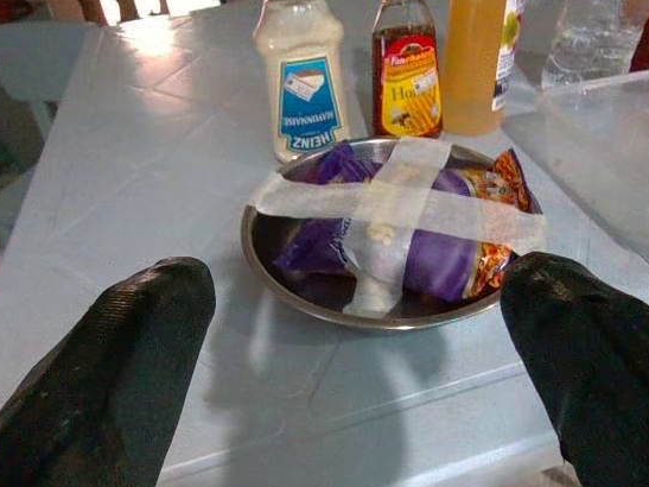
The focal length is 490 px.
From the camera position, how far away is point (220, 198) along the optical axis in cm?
35.2

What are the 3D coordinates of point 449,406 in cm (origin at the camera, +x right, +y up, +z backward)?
(5.6, -7.3, -21.3)

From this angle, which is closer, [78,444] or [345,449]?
[78,444]

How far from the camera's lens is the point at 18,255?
329 mm

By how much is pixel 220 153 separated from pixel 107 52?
0.367 metres

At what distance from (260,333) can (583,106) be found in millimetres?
277

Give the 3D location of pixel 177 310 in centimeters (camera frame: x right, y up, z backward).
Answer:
(-2.5, -1.2, -8.3)

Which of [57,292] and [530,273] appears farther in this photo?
[57,292]

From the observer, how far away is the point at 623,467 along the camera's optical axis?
0.208 feet

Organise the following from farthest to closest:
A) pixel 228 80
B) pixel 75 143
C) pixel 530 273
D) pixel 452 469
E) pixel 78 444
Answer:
pixel 228 80
pixel 75 143
pixel 452 469
pixel 530 273
pixel 78 444

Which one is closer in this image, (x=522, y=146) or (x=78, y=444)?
(x=78, y=444)

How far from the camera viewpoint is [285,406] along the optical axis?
221mm

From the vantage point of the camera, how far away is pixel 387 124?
0.356 metres

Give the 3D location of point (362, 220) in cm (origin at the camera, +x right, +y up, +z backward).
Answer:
(2.0, 1.2, -25.7)

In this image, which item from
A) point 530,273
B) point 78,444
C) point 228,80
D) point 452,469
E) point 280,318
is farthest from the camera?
point 228,80

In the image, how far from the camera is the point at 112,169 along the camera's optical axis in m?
0.409

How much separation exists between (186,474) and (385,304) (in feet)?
0.403

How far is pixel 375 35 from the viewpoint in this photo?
332mm

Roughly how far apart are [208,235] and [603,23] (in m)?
0.339

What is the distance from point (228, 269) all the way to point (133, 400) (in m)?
0.228

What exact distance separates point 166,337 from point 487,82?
0.338 m

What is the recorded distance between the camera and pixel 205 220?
33.4 centimetres

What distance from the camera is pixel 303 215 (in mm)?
273
